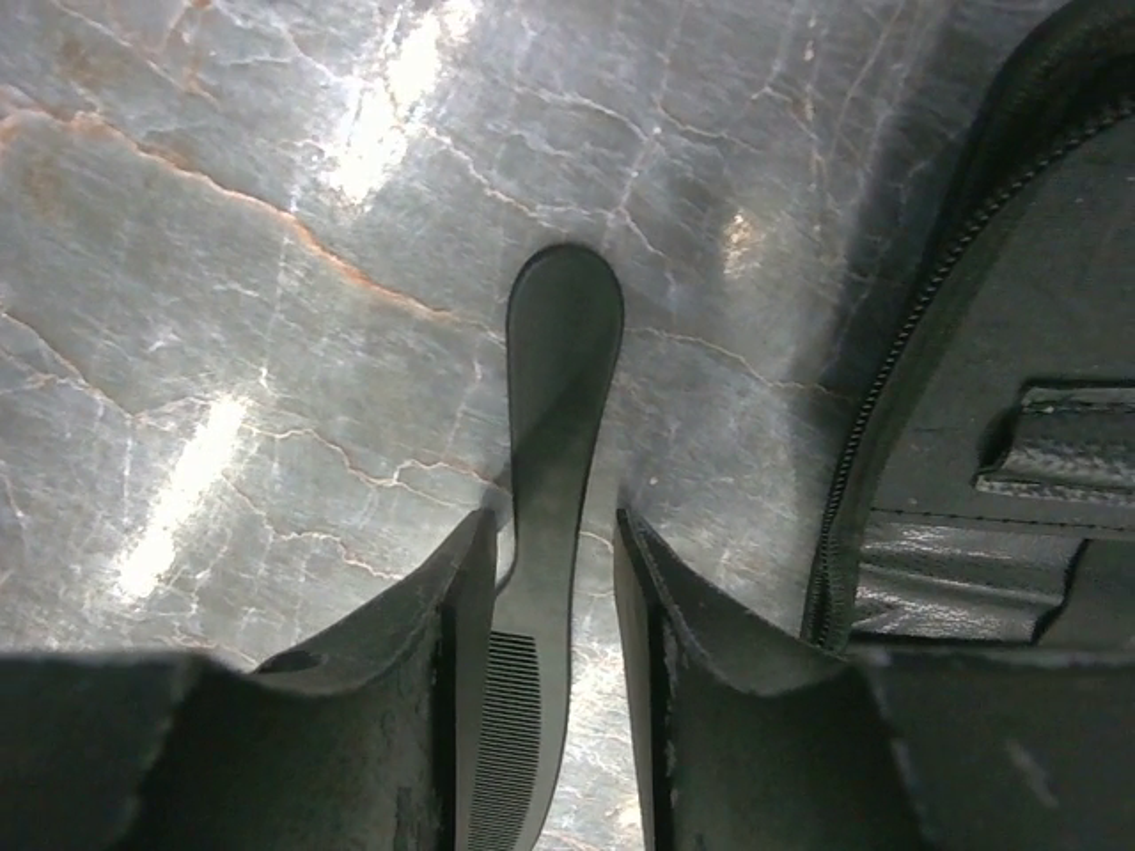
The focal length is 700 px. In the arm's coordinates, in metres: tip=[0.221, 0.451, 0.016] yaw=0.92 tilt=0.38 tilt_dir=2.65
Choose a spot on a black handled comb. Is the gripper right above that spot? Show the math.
Black handled comb: at (564, 305)
Spot straight below the gripper: (556, 518)
Error right in the image: about 0.002 m
Error up in the image: about 0.048 m
Image right, in the arm's axes = (cos(yaw), sin(yaw)) = (cos(0.92), sin(0.92)) = (0.606, 0.796)
Image up, in the arm's axes = (-sin(yaw), cos(yaw)) = (-0.796, 0.606)
Move = error right * image right + error up * image up = 0.002 * (0.606, 0.796) + 0.048 * (-0.796, 0.606) = (-0.037, 0.031) m
Target = tip + move = (0.221, 0.451) + (-0.037, 0.031) = (0.184, 0.482) m
Distance to move = sqrt((-0.037)^2 + 0.031^2) = 0.048 m
Lined up (within 0.02 m)? 0.048 >= 0.02, so no
